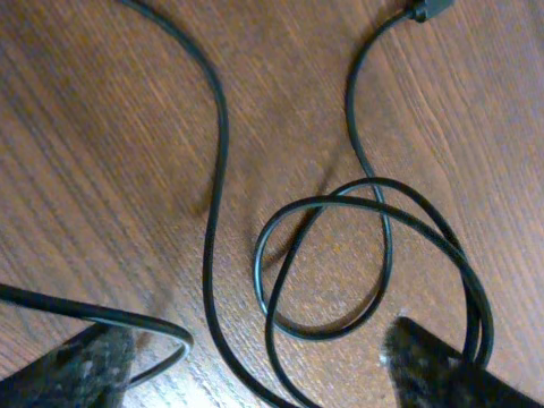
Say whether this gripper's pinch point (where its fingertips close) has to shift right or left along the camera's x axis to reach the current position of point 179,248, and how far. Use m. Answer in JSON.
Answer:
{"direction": "left", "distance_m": 0.034}

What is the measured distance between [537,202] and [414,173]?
0.098 m

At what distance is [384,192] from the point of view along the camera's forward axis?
0.174 m

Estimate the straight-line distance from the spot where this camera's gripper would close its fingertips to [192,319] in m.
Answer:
0.063

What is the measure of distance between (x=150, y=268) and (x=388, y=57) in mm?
134

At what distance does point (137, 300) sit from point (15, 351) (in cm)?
4.4

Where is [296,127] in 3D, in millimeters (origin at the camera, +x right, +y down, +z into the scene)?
(10, -31, 151)

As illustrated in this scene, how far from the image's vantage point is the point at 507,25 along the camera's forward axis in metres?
0.184

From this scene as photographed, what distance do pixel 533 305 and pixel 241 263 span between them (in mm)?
200

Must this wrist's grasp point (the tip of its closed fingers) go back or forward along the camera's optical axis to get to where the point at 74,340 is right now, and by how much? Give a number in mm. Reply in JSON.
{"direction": "back", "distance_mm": 22}

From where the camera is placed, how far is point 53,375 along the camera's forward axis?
0.208 ft

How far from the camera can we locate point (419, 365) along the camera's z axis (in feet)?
0.277

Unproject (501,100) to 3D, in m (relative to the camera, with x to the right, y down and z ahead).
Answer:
(0.120, -0.054, 0.192)

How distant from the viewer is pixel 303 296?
0.550 ft

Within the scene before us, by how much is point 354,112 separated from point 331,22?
0.124ft

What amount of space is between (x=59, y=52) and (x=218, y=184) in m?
0.068

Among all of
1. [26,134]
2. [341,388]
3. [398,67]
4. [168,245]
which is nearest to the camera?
[26,134]

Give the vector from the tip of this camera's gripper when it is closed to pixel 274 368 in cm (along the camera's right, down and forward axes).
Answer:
(0.3, 4.1, 7.2)

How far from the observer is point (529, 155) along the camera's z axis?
207 mm

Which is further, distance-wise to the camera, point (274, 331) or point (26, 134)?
point (274, 331)

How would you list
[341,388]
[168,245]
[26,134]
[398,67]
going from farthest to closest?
[341,388] > [398,67] > [168,245] > [26,134]

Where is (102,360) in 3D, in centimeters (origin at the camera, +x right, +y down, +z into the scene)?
(-3.8, 3.5, 8.2)

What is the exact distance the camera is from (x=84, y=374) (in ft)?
0.242

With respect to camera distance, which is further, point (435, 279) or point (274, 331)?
point (435, 279)

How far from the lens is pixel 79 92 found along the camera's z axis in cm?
12.1

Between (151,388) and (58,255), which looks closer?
(58,255)

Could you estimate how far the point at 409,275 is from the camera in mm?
190
